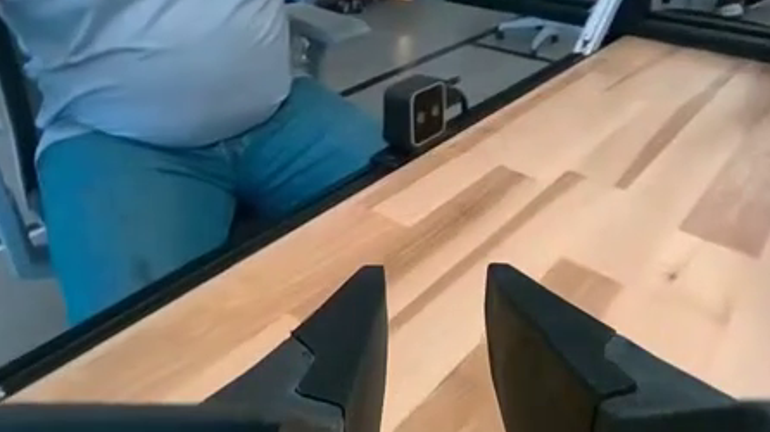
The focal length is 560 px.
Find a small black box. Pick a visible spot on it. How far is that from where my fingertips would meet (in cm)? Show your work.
Where the fingertips would meet: at (431, 290), depth ~ 10.9 cm
Small black box: at (416, 113), depth ~ 42.2 cm
Ahead = object depth - fingertip depth = 42.2 - 10.9 = 31.3 cm
Right of the fingertips ~ 2.0 cm
Down from the fingertips ~ -8.0 cm
Distance = sqrt(ahead**2 + right**2 + down**2) = sqrt(31.3**2 + 2.0**2 + (-8.0)**2) = 32.4 cm
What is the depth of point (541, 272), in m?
0.324
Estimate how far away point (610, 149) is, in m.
0.450
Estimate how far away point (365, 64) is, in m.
3.267
